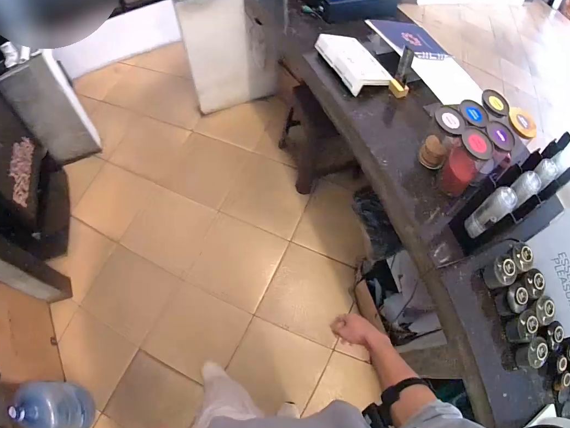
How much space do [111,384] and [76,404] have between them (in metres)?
0.239

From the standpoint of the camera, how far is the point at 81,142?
174.5 centimetres

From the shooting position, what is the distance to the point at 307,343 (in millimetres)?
1521

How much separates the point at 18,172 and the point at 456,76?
186.5 cm

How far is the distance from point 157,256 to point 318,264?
0.815 metres

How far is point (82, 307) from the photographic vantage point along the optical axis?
1489 millimetres

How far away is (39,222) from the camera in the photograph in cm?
134.6

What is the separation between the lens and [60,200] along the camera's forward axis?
1621 mm

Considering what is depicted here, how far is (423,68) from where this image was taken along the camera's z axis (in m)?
0.958

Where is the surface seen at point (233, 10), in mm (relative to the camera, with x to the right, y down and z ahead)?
(-224, -1007, 1445)

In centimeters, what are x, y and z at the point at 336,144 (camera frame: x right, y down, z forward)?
(26.9, -35.1, 170.8)

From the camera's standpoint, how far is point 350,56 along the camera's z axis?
0.988m

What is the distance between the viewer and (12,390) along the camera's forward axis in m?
0.869

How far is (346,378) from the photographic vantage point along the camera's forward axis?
1422mm

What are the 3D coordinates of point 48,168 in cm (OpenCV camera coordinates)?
(-130.5, -23.7, 153.1)
